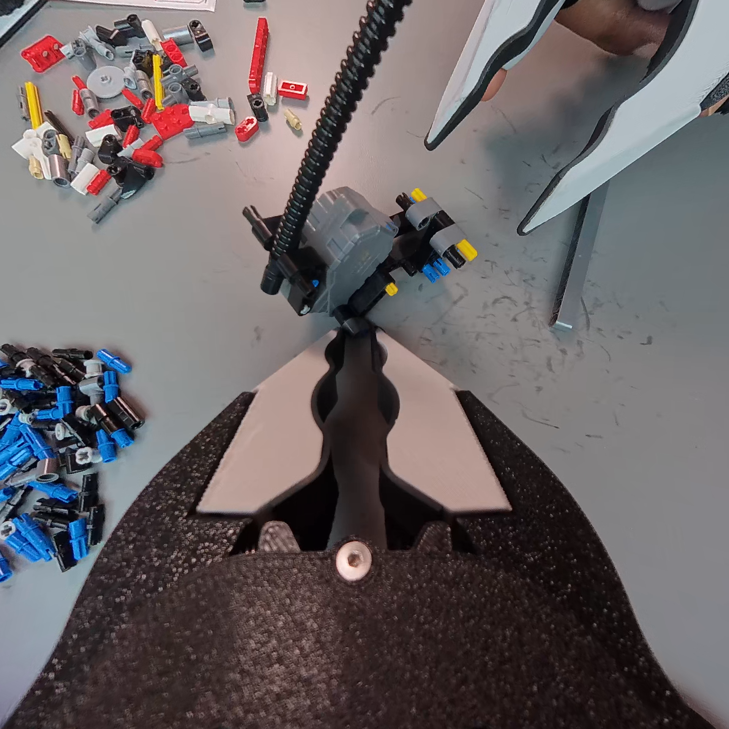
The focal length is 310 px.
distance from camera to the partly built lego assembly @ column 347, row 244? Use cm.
In camera coordinates, the partly built lego assembly @ column 347, row 244 has a depth of 11 centimeters.
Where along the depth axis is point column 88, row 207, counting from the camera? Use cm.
Measured from the camera, point column 88, row 207 is 17 centimeters away.
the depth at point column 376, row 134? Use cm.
The camera is separated from point column 376, row 134 by 18 centimeters.
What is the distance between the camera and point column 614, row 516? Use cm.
From the viewpoint of this photo, point column 614, row 516 is 14 centimeters away.
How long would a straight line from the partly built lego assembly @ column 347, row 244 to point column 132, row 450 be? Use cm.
From the partly built lego assembly @ column 347, row 244 to point column 132, row 450 it is 14 centimeters.
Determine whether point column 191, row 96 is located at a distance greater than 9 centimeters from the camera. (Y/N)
Y
